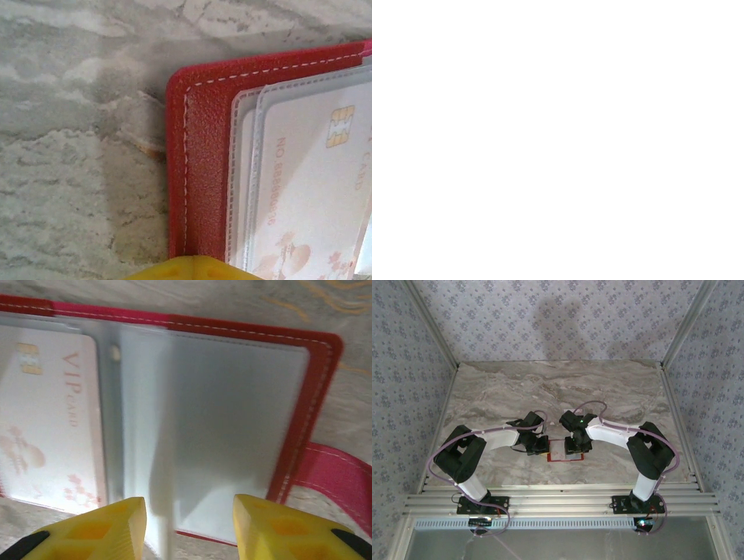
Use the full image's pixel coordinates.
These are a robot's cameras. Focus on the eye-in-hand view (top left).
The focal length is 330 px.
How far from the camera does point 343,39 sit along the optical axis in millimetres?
93

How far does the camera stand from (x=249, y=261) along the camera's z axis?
95mm

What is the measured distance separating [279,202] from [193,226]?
2.6 cm

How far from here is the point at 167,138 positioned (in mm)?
73

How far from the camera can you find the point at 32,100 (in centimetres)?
5.9

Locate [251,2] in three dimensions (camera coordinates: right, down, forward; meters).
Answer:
(0.015, -0.030, 0.074)

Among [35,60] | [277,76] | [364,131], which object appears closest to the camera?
[35,60]

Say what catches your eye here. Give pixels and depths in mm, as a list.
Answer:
- pale VIP credit card (317, 176): 95 mm

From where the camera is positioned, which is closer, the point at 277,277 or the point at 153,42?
the point at 153,42

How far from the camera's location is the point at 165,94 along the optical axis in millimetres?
72

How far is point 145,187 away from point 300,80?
0.151 feet

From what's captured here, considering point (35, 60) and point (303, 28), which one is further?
point (303, 28)

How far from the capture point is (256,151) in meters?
0.081

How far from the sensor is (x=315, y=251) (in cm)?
10.9

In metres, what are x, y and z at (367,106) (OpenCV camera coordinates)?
(0.053, -0.010, 0.095)

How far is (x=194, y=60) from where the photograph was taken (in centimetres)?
7.2
